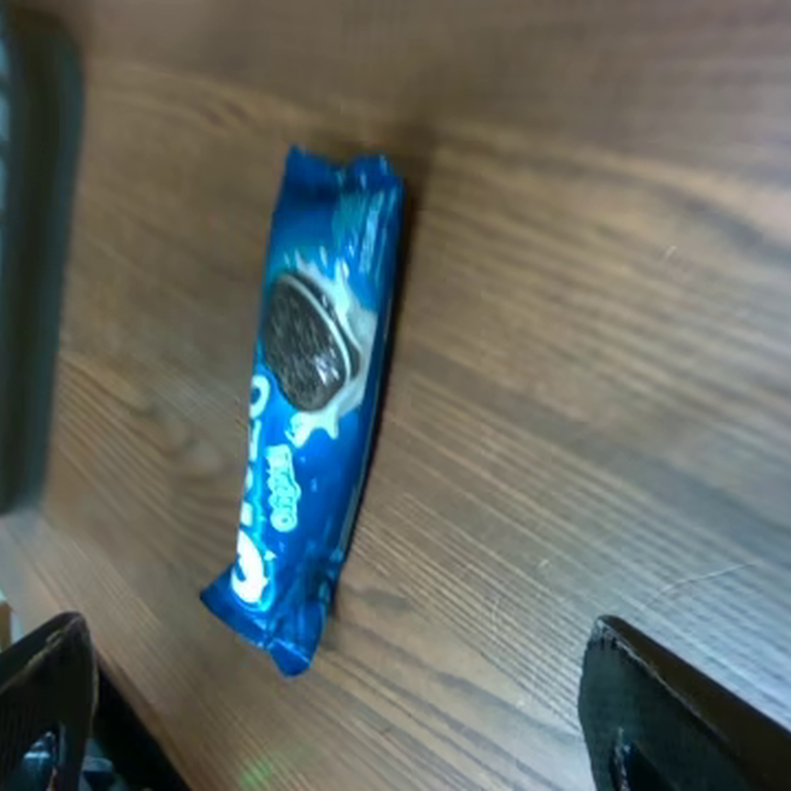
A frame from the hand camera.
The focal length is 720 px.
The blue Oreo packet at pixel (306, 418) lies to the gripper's left.
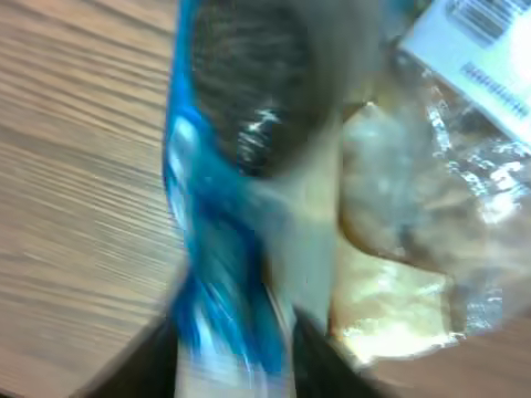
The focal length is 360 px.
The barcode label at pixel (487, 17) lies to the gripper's right.
